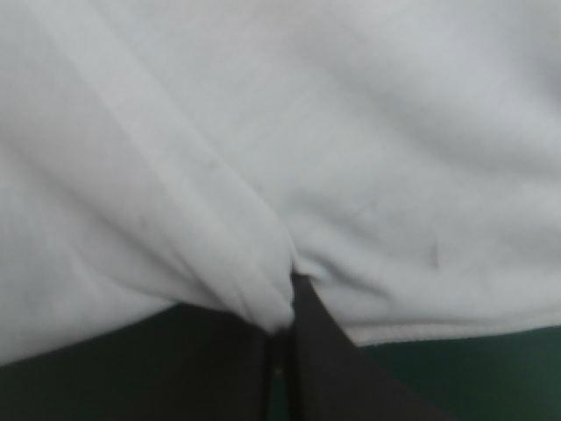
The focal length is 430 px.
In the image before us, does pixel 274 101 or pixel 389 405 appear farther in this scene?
pixel 274 101

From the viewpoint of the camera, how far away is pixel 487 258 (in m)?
0.124

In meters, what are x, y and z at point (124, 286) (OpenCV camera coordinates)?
(-0.038, 0.025, 0.110)

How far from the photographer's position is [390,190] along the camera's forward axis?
4.45 inches

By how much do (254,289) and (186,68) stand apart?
53 mm

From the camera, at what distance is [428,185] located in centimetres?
11.5

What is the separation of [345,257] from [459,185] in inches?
1.41

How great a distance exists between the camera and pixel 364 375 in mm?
70

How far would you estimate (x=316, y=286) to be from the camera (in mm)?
121

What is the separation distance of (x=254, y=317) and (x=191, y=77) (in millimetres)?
55

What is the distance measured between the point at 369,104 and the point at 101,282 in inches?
3.14

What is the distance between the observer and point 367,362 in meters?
0.075

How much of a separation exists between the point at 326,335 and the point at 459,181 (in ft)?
0.193

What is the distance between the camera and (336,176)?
108mm

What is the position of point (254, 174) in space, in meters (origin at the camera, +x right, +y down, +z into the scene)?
(-0.006, -0.003, 0.106)

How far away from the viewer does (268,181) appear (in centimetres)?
10.7

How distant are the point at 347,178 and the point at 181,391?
0.063 meters

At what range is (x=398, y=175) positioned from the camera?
4.41 inches

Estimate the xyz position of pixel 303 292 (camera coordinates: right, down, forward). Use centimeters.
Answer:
(0.6, 2.4, 10.2)

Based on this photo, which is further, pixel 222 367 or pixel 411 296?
pixel 411 296

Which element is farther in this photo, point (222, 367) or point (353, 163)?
point (353, 163)
